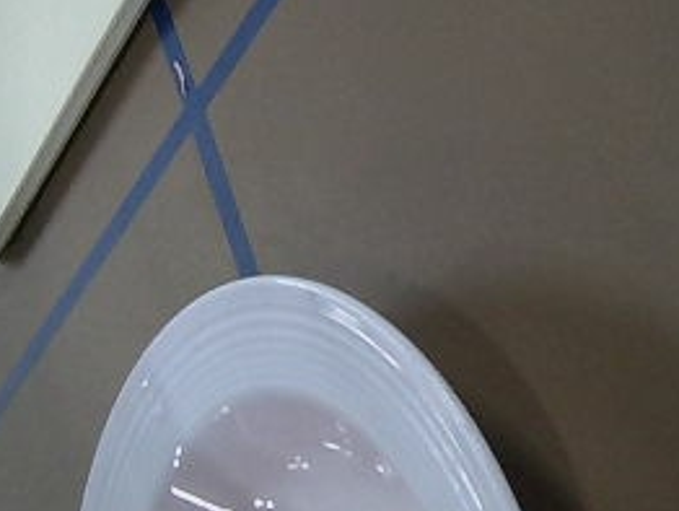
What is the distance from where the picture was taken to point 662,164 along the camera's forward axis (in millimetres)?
254

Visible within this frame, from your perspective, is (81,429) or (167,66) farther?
(81,429)

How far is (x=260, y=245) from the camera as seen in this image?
0.381 m

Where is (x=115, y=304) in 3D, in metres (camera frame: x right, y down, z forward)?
(-0.085, 0.018, 0.462)

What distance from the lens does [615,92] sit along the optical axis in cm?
26.5

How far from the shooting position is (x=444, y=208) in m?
0.310

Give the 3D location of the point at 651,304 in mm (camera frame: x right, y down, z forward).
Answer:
(67, 11, 255)

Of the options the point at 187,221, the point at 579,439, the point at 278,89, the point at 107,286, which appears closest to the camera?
the point at 579,439

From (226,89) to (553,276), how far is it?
0.162 metres

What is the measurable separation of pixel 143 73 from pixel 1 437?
192 millimetres

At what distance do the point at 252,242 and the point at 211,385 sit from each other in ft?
0.205

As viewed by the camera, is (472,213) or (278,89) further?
(278,89)

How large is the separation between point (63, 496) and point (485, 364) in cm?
25.3

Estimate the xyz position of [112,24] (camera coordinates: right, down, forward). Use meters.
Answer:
(-0.083, -0.085, 0.442)

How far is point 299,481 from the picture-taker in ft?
1.074

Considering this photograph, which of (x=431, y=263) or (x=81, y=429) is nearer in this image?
(x=431, y=263)

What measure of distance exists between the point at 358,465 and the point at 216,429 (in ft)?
0.172

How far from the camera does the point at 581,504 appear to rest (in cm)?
26.9

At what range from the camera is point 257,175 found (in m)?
0.384

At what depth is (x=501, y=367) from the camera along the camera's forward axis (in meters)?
0.291

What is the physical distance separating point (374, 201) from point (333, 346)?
0.059 m

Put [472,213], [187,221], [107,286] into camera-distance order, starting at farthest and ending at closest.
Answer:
[107,286] > [187,221] > [472,213]

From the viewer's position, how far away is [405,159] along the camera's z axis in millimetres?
324
